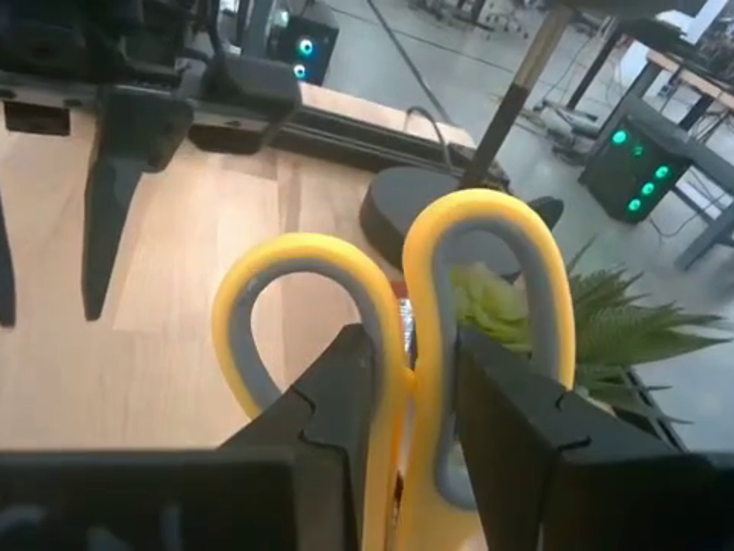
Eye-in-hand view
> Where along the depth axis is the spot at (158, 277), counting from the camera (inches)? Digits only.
11.7
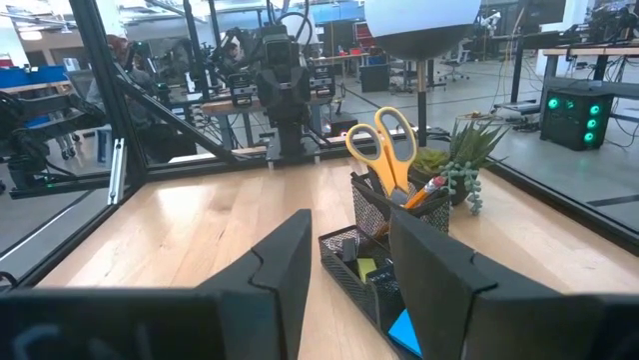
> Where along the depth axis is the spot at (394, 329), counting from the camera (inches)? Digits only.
11.0
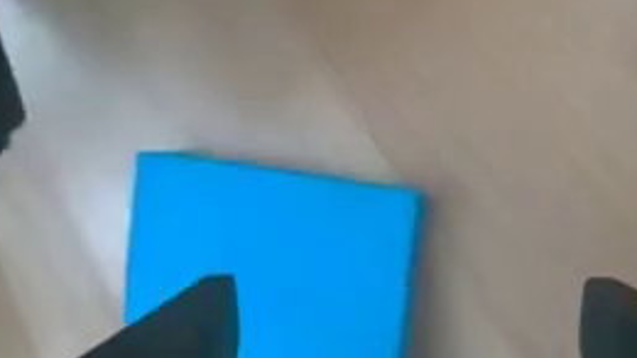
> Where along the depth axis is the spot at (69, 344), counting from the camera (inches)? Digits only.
9.0
